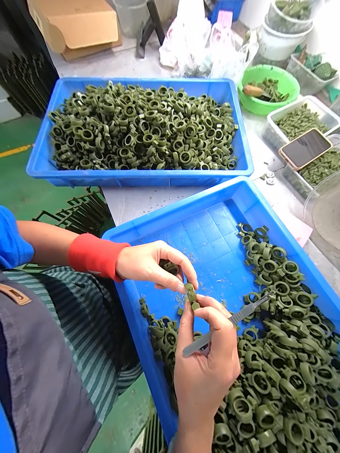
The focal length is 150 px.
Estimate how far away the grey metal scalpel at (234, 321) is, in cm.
18.7
